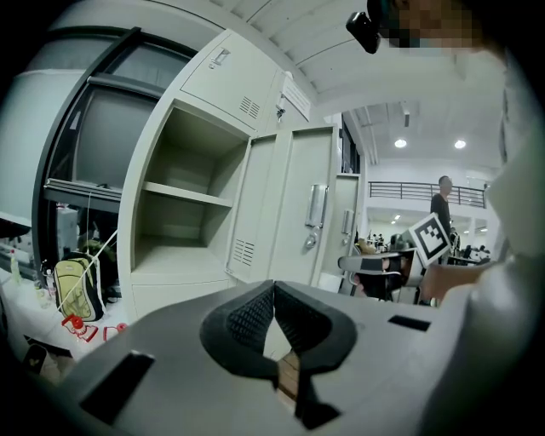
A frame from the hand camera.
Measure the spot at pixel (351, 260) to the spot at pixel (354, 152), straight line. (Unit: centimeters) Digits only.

637.3

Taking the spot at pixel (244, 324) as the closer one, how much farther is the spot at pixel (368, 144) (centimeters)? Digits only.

472.1

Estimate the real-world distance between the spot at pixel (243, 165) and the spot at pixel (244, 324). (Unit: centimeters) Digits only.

38.6

